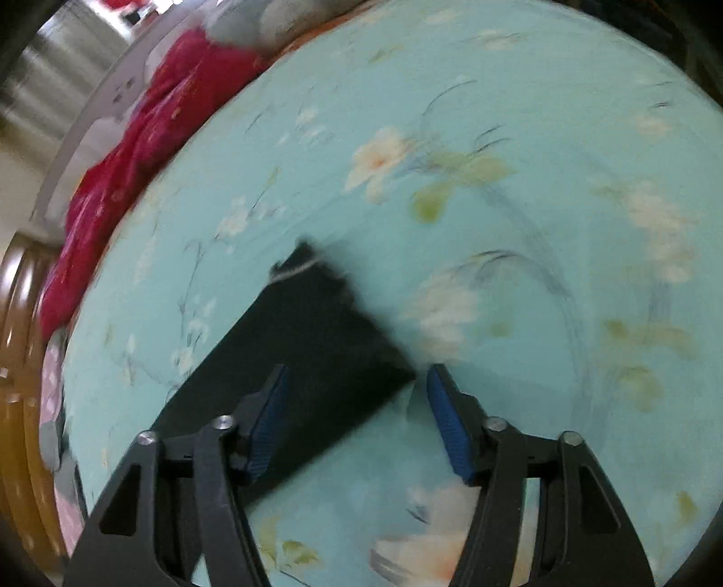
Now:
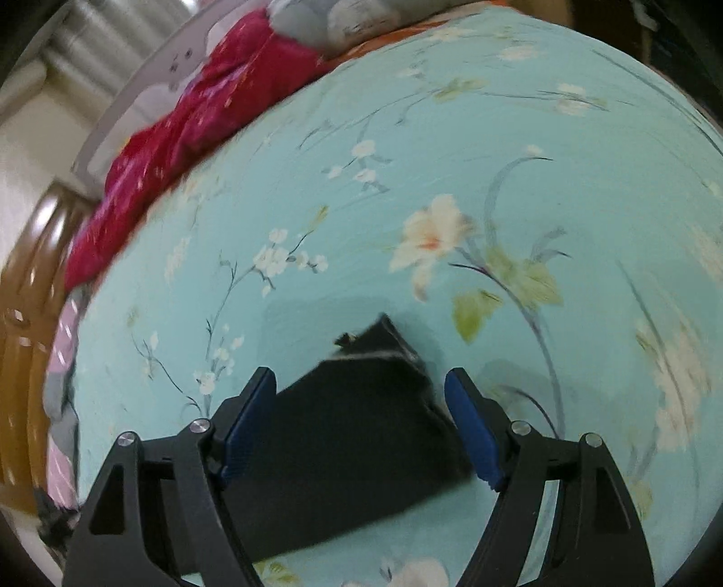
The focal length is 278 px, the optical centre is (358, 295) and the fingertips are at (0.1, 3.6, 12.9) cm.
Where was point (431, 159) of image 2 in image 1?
[369, 105]
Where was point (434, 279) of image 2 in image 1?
[387, 187]
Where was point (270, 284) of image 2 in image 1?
[234, 243]
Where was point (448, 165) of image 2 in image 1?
[385, 106]
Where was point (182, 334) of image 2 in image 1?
[156, 325]
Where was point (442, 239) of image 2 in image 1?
[388, 157]
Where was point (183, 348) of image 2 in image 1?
[158, 338]
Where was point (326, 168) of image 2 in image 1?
[274, 139]
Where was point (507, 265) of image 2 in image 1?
[454, 159]
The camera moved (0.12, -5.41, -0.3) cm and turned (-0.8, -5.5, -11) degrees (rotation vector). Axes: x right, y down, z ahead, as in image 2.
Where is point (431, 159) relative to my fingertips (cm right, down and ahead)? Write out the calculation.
In image 1: (369, 105)
Lens distortion: too large to triangulate
Depth ≈ 20.4 cm
Right of the camera ≈ 6.0 cm
Down from the camera ≈ -11.2 cm
Offset = (right, down, depth) - fingertips = (6.0, -11.2, 20.4) - (0.1, 3.6, 12.9) = (5.9, -14.8, 7.5) cm
If I closed now, would that point be between the fingertips? no
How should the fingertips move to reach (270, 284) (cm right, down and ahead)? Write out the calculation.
In image 1: (234, 243)
Lens distortion: too large to triangulate
Depth ≈ 22.5 cm
Right of the camera ≈ -7.4 cm
Down from the camera ≈ -0.9 cm
Offset = (right, down, depth) - fingertips = (-7.4, -0.9, 22.5) - (0.1, 3.6, 12.9) = (-7.5, -4.5, 9.6) cm
If I closed now, would that point be between the fingertips? no
